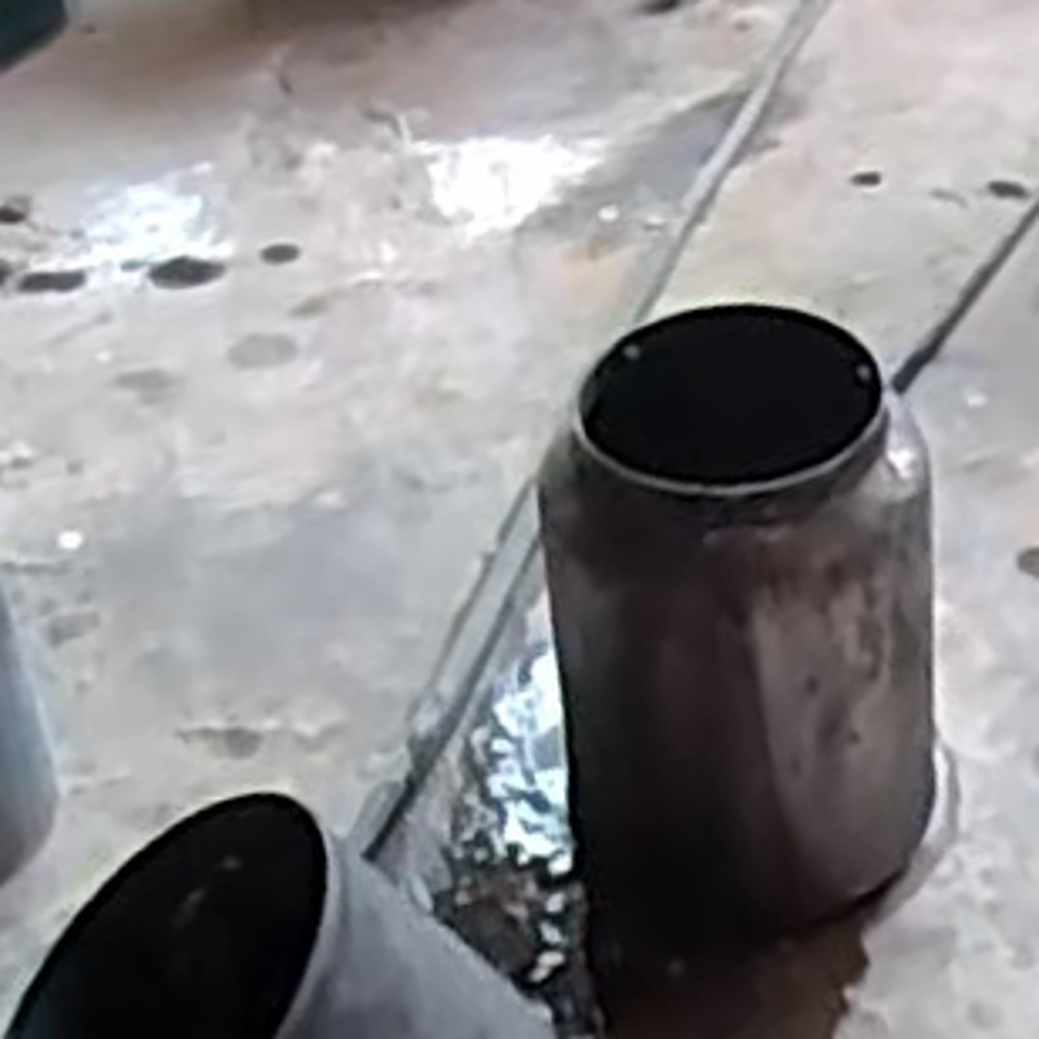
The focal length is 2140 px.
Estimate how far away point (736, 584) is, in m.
0.524
